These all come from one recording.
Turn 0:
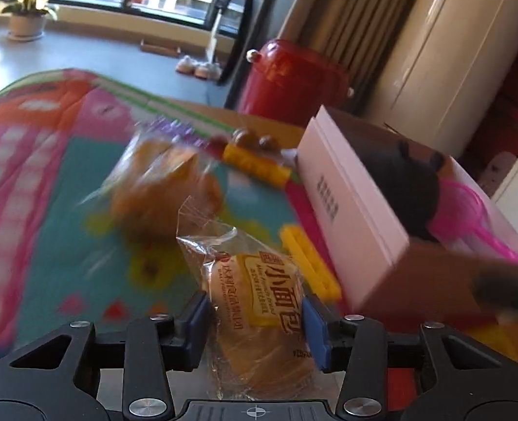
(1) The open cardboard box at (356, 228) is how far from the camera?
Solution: 10.0 inches.
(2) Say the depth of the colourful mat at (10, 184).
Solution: 8.2 inches.
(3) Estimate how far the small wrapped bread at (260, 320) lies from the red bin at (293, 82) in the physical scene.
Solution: 32.4 inches.
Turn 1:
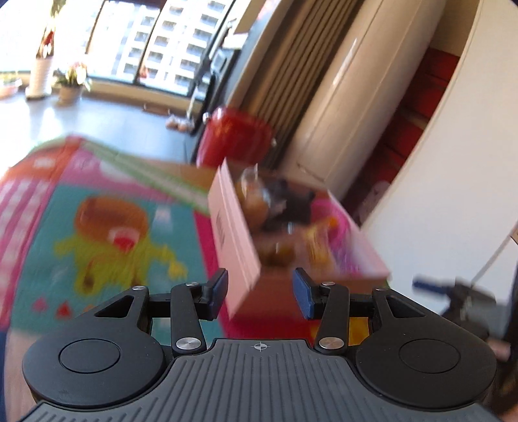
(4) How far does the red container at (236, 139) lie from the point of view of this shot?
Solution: 33.8 inches.
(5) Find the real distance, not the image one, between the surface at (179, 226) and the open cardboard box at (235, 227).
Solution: 3.2 inches.
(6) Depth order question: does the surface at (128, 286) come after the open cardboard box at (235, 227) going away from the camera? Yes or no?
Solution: No.
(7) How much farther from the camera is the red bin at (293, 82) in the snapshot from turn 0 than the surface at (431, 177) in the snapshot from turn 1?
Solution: 8.3 inches.
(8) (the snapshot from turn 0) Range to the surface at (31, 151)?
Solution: 9.5 inches.
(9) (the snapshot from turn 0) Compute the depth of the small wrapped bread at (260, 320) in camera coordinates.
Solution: 5.0 inches.
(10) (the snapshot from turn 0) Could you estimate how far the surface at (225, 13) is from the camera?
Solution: 90.8 inches.
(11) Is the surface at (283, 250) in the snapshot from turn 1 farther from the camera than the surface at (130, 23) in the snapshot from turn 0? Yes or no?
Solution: No.
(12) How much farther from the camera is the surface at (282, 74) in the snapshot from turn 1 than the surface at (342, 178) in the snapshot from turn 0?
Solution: 25.3 inches.
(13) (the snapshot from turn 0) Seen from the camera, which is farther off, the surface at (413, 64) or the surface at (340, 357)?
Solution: The surface at (413, 64).
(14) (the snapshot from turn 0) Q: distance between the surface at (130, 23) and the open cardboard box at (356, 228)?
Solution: 105.7 inches.
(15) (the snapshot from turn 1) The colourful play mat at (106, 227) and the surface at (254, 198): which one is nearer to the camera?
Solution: The colourful play mat at (106, 227).
